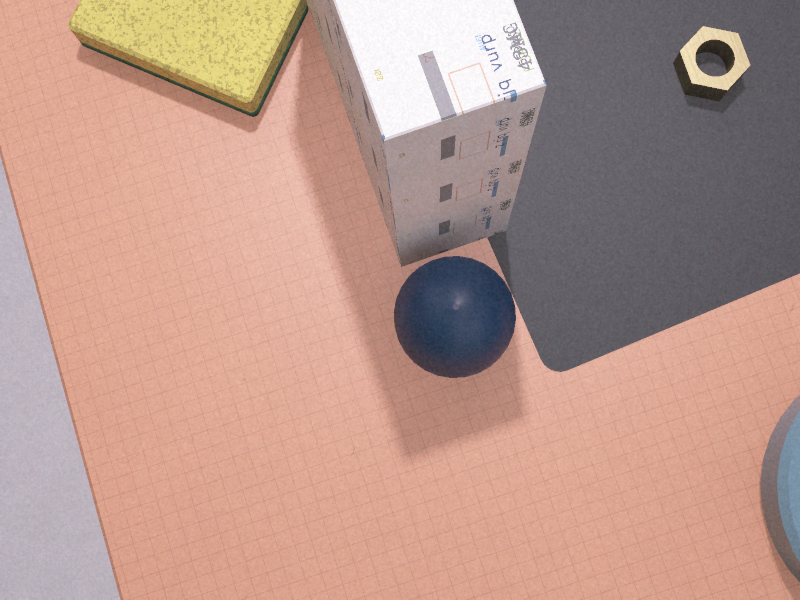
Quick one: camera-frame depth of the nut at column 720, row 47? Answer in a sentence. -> Along the camera's viewing axis, the nut at column 720, row 47 is 58.7 centimeters out.
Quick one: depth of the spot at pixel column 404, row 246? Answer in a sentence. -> Along the camera's viewing axis, the spot at pixel column 404, row 246 is 53.7 centimeters out.
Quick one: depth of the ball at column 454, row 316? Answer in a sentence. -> Along the camera's viewing axis, the ball at column 454, row 316 is 51.6 centimeters out.
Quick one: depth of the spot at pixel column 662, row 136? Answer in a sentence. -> Along the camera's viewing axis, the spot at pixel column 662, row 136 is 59.0 centimeters out.
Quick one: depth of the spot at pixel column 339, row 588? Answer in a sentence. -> Along the camera's viewing axis, the spot at pixel column 339, row 588 is 55.5 centimeters out.
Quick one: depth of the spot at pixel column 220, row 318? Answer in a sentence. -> Along the camera's viewing axis, the spot at pixel column 220, row 318 is 58.0 centimeters out.
